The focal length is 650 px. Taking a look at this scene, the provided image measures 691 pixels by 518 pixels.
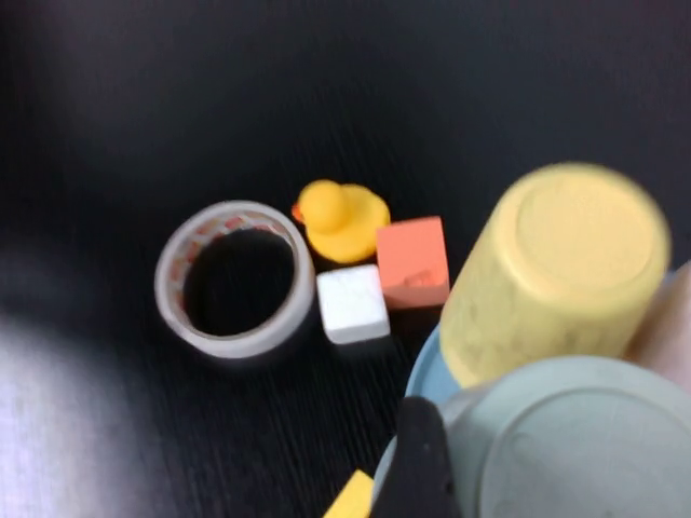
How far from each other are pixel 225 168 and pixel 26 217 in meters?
0.15

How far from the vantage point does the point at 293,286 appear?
39.6cm

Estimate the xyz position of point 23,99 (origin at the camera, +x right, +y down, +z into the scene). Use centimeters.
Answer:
(-24.6, -13.1, 51.5)

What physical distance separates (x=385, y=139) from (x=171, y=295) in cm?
17.5

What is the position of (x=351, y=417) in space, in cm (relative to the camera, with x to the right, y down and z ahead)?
(0.2, 2.4, 10.4)

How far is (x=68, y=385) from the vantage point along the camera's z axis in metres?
0.40

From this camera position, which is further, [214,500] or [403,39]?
[403,39]

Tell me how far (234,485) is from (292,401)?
2.14 inches

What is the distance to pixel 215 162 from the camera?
0.46m

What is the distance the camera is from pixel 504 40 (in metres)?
0.46

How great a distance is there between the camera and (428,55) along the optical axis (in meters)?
0.46

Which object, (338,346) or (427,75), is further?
(427,75)

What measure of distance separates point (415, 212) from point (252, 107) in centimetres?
14.8

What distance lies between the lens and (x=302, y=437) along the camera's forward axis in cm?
36.7

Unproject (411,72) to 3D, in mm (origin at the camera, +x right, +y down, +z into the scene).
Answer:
(53, -136, 459)

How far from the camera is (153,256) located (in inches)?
17.13

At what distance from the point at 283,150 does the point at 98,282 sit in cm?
15.2

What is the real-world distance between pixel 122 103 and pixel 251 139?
112 mm

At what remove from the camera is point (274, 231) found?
0.43m

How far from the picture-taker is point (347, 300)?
1.221 ft

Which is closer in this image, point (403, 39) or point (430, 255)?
point (430, 255)
